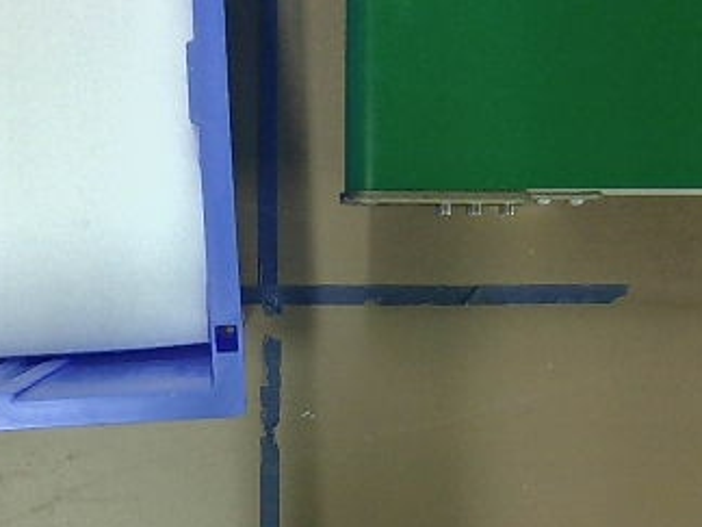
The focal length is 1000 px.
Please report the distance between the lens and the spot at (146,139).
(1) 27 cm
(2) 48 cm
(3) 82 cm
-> 2
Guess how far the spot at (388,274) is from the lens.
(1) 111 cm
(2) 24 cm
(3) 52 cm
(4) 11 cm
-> 3
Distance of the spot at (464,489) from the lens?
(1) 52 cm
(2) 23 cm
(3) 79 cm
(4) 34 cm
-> 1
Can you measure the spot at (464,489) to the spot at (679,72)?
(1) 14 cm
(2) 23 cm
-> 2
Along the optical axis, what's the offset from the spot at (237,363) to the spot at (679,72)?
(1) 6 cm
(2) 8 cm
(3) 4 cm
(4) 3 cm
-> 2
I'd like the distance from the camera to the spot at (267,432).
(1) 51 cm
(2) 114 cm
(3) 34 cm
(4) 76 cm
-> 1
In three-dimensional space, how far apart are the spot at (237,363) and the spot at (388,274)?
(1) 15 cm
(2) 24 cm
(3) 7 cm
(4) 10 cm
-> 1
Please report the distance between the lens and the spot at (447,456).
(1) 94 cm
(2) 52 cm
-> 2
